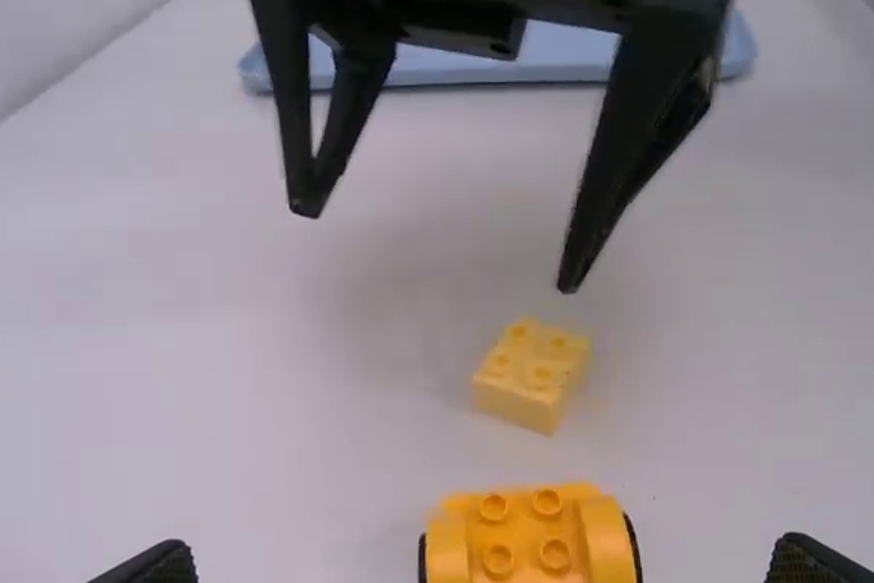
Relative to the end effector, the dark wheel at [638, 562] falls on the right.
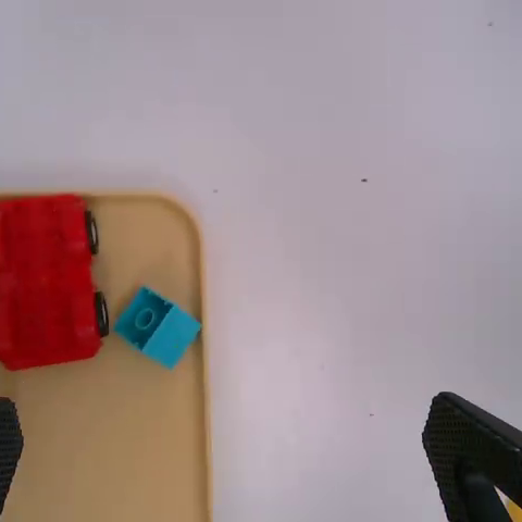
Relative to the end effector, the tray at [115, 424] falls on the left.
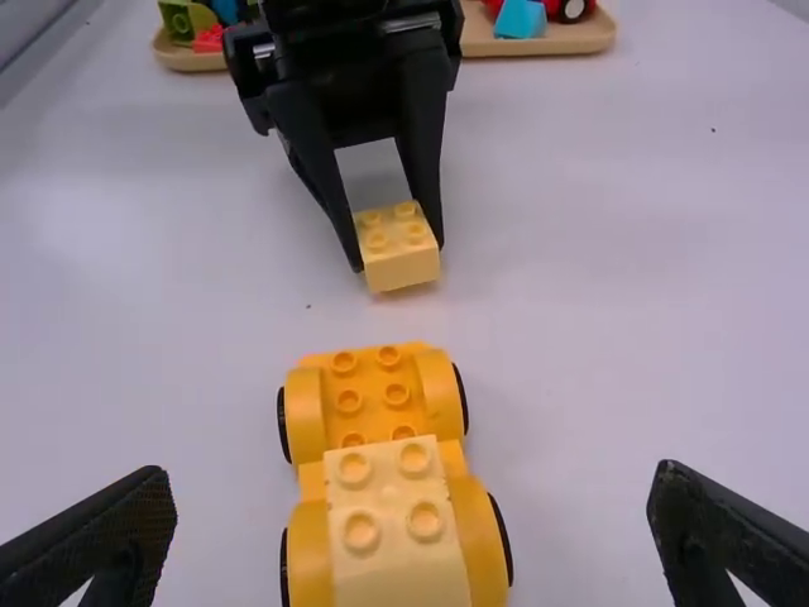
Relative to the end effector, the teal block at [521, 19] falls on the right.
